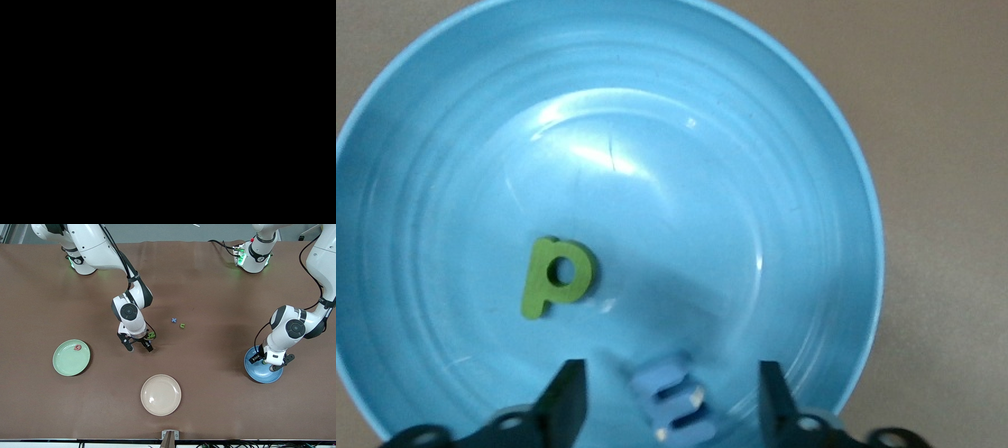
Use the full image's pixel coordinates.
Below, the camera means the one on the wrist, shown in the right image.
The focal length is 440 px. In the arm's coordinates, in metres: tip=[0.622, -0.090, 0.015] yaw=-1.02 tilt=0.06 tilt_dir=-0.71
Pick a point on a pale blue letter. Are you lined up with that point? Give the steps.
Pale blue letter: pixel (672, 401)
Where the gripper would land: (671, 388)
Offset right in the picture ≈ -0.001 m
Offset up in the picture ≈ -0.005 m
Picture right, in the arm's axes = (cos(yaw), sin(yaw)) = (cos(-1.02), sin(-1.02)) = (0.523, -0.852)
Picture up, in the arm's axes = (-sin(yaw), cos(yaw)) = (0.852, 0.523)
Move = offset right * picture right + offset up * picture up = -0.001 * (0.523, -0.852) + (-0.005) * (0.852, 0.523) = (-0.005, -0.002) m
Goal = tip + move = (0.622, -0.090) + (-0.005, -0.002) = (0.617, -0.092) m
Length of the move = sqrt((-0.005)^2 + (-0.002)^2) = 0.005 m
Lined up (within 0.02 m)? 0.005 < 0.02, so yes
